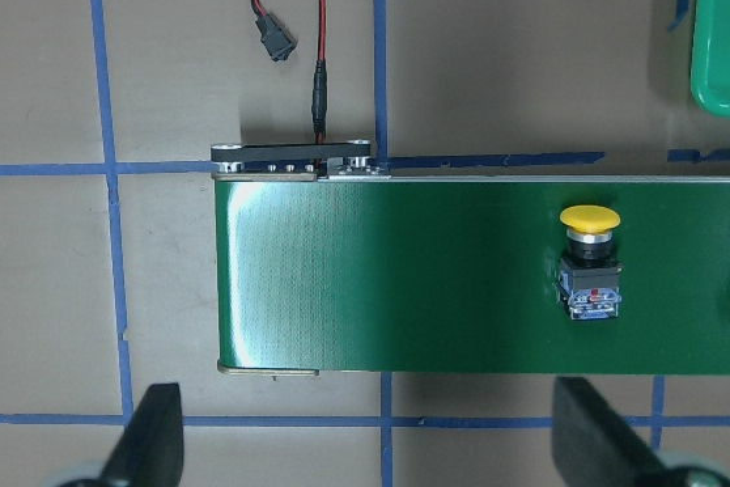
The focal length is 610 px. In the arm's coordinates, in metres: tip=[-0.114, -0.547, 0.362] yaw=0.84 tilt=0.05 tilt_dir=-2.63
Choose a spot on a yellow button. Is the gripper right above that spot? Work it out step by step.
Yellow button: at (589, 219)
Going straight down, the gripper lands at: (354, 213)
Error right in the picture ≈ 0.167 m
Error up in the picture ≈ -0.005 m
Picture right, in the arm's axes = (cos(yaw), sin(yaw)) = (cos(0.84), sin(0.84)) = (0.667, 0.745)
Picture up, in the arm's axes = (-sin(yaw), cos(yaw)) = (-0.745, 0.667)
Move = error right × picture right + error up × picture up = 0.167 × (0.667, 0.745) + (-0.005) × (-0.745, 0.667) = (0.115, 0.121) m
Goal = tip + move = (-0.114, -0.547) + (0.115, 0.121) = (0.001, -0.426) m
Length of the move = √(0.115² + 0.121²) = 0.167 m
Lined up (within 0.02 m)? 0.167 ≥ 0.02, so no
